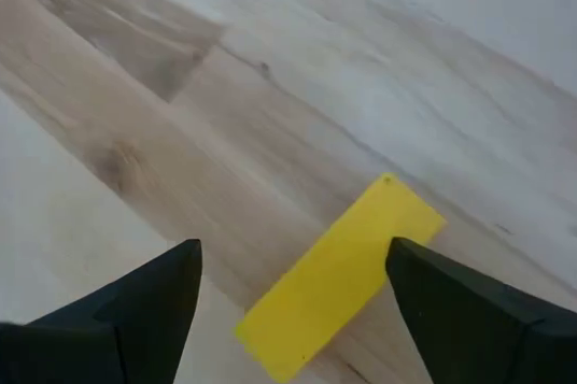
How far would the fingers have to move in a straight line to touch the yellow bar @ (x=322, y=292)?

14 mm

